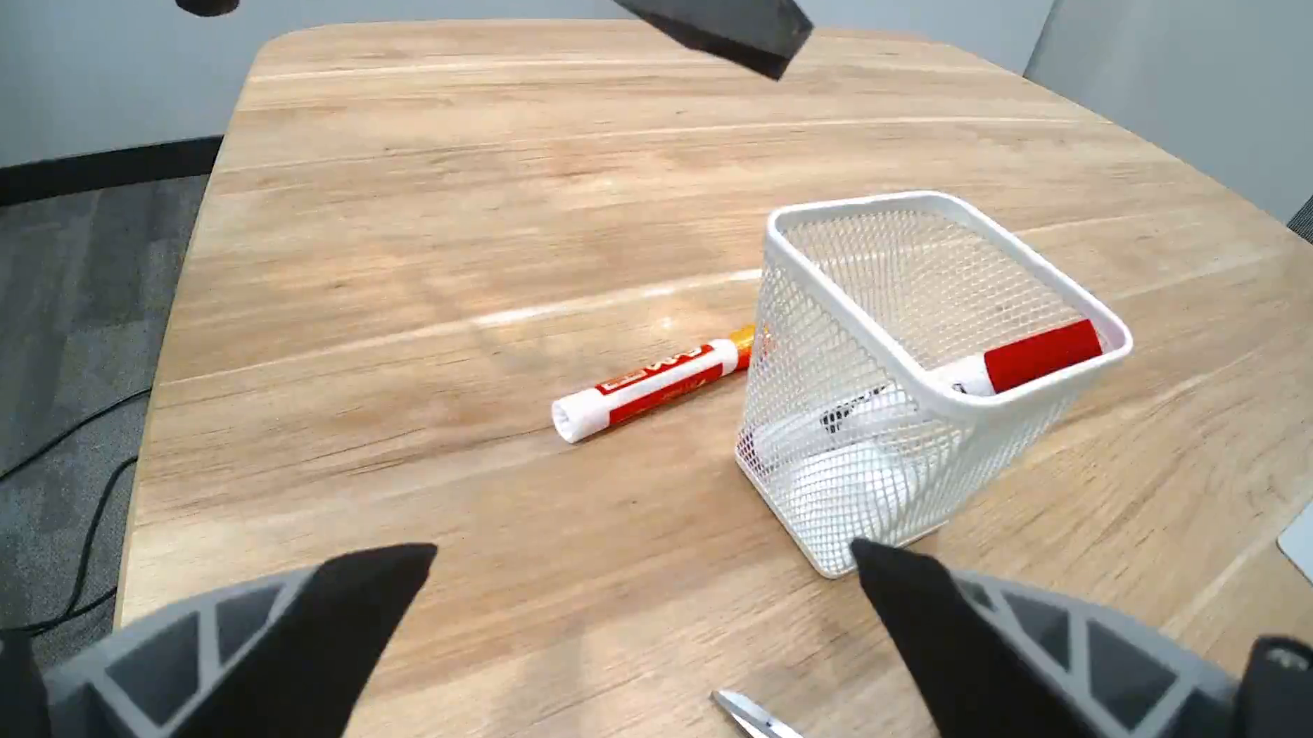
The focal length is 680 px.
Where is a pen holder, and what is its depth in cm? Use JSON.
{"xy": [860, 440], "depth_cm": 20.4}
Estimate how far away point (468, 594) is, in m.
0.227
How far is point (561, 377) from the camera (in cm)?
31.3
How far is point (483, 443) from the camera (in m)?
0.277
